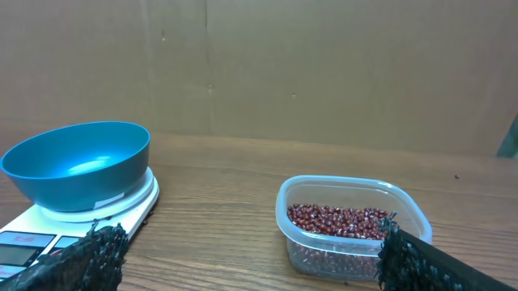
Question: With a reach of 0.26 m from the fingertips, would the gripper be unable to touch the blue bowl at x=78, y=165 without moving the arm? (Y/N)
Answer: Y

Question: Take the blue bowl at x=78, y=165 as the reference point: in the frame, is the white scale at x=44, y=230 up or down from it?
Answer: down

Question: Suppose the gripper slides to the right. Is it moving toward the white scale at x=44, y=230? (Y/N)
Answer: N

